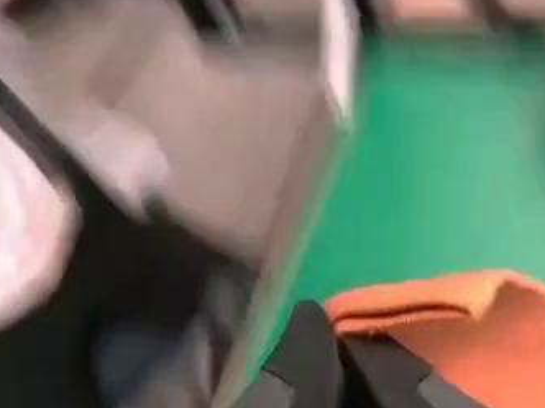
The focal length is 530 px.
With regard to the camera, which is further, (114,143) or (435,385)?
(114,143)

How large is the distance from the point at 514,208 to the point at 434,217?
0.077 metres

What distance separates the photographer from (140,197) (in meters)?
0.813

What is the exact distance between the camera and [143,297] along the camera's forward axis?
2.558ft

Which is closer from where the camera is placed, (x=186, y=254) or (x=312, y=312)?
(x=312, y=312)

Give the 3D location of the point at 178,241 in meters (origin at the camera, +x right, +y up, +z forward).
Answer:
(-0.140, -0.058, 0.796)

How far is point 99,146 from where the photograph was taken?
810 mm

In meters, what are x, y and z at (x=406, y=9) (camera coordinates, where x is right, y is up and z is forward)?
(0.181, 0.262, 0.727)

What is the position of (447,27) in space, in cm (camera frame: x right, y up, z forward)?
(22.8, 22.9, 69.8)

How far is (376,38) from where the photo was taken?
74.1 cm

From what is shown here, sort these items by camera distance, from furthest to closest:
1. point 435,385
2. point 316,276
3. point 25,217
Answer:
1. point 25,217
2. point 316,276
3. point 435,385

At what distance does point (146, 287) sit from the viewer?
0.782 metres

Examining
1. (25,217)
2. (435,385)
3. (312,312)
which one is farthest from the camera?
(25,217)

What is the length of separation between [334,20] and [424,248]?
0.358 meters

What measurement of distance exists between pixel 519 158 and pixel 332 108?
0.236m

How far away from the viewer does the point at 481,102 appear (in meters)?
0.613

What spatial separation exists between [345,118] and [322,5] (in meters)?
0.216

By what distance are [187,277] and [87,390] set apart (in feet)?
0.702

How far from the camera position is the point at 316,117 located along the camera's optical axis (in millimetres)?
687

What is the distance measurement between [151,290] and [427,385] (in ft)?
2.455

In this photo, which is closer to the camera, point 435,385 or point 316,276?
point 435,385

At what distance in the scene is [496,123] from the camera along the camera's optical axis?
58.9 cm

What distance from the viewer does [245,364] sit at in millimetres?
508
